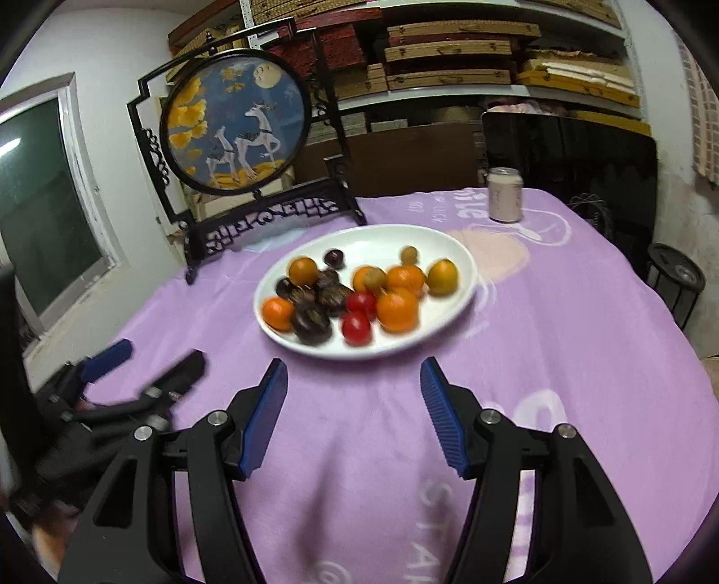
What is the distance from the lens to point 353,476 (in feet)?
0.53

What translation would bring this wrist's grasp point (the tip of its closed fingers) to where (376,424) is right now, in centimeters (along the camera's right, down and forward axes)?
(1.5, 6.4, 6.5)

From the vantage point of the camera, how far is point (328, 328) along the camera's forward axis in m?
0.27

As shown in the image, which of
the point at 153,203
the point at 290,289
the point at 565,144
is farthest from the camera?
the point at 153,203

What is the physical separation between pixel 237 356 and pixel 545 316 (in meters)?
0.33

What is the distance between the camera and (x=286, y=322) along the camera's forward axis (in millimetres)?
271

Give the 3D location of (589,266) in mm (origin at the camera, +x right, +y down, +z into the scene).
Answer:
(309, -36, 267)

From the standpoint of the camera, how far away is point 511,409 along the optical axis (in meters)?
0.17

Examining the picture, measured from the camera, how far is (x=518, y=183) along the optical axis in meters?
0.38

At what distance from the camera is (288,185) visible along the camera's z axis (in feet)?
3.89

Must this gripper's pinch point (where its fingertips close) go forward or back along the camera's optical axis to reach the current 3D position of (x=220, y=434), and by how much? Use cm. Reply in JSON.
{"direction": "back", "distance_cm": 6.2}

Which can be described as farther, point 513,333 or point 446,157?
point 446,157

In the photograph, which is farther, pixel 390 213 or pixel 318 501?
pixel 390 213

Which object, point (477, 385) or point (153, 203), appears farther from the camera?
point (153, 203)

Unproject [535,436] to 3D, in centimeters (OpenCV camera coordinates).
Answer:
(5.8, 4.6, 6.7)

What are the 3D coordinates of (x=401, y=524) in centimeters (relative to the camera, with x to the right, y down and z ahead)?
(2.9, 14.4, 12.6)

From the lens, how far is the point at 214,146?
1.419 feet

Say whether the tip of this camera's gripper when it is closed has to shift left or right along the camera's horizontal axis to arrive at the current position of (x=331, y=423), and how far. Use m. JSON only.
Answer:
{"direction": "left", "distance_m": 0.021}

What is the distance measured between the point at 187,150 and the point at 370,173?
2.846ft

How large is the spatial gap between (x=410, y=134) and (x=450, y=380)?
1.09 meters

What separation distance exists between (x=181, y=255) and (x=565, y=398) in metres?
1.68

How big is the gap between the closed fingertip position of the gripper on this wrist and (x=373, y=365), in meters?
0.12

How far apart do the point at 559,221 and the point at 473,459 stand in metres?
0.49

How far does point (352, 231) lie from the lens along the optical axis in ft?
1.38

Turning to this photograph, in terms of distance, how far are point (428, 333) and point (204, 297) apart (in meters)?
0.39

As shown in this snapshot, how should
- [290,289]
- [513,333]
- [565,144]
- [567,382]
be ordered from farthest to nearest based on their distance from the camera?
[565,144] > [290,289] > [513,333] > [567,382]

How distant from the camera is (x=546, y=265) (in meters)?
0.30
